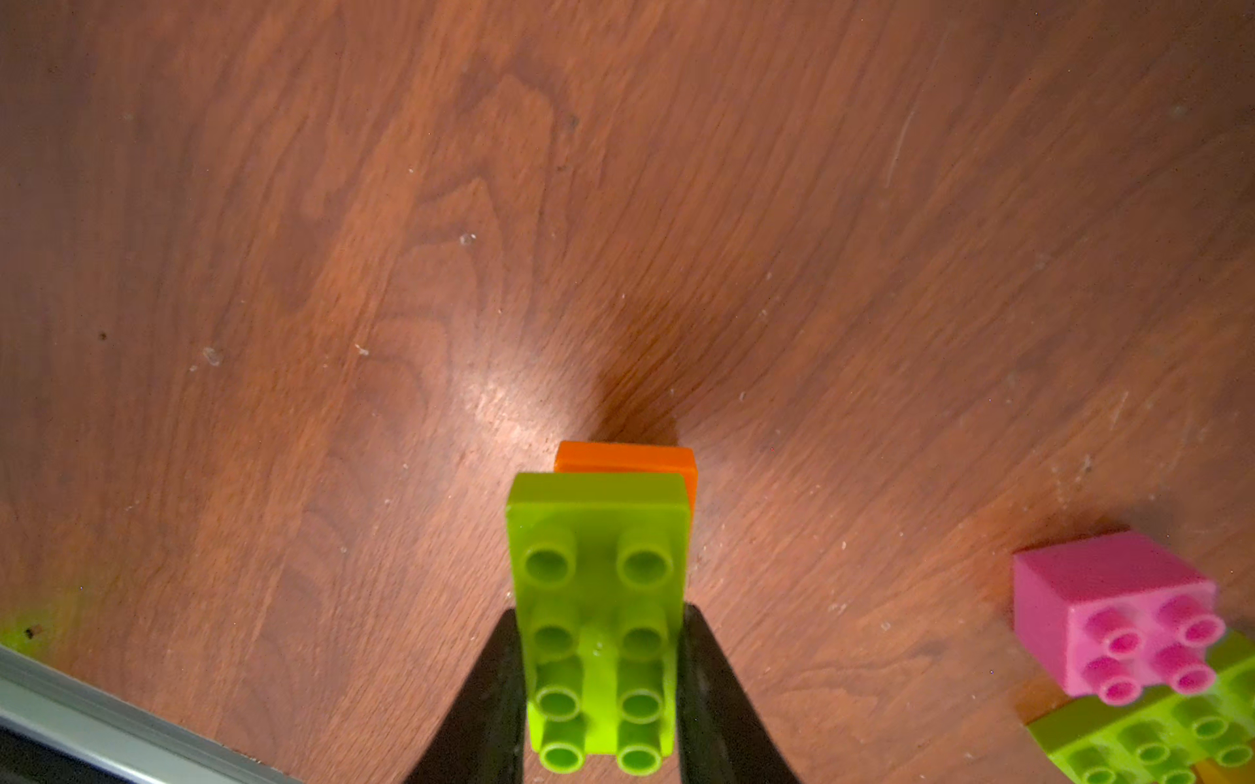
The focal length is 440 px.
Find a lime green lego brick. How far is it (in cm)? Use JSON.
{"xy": [596, 612], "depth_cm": 8.0}
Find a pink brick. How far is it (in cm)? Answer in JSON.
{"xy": [1112, 612], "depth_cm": 11.1}
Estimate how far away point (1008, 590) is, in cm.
13.6
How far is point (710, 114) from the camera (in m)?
0.10
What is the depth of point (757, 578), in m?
0.14
